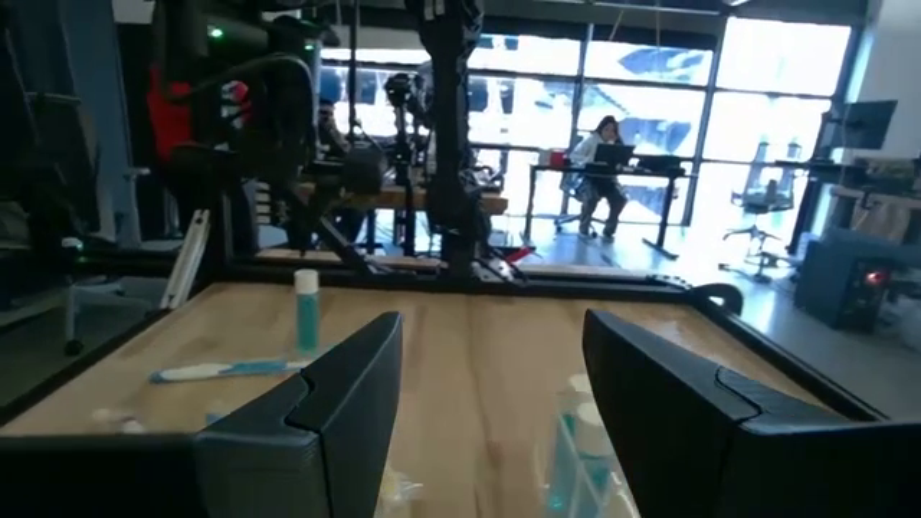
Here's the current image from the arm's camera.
### Is 0.7 metres of forward travel too little to carry the fingertips to the point where they line up with the tube at column 305, row 308? Write 1 for yes and 0 for no.
0

### i'm wondering: would 0.2 metres forward take the fingertips past the toothbrush at column 218, row 369? Write 1 for yes and 0 for no.
0

### For alignment with the gripper, which side of the frame should the tube at column 305, row 308 be shifted toward?
right

### Give the horizontal direction the toothbrush at column 218, row 369 has to move in to be centred in the image.
right

